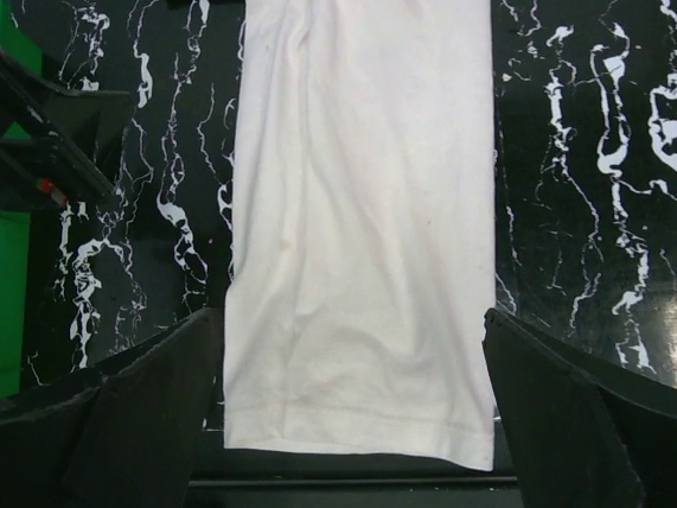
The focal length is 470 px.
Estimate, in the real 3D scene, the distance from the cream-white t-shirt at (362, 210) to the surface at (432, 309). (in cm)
8.8
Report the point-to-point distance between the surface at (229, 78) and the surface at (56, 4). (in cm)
20.5
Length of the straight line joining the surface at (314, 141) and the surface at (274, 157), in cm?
3.4
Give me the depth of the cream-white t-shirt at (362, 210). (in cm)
34.4
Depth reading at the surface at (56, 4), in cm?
45.6
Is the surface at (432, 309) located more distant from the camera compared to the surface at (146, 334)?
no
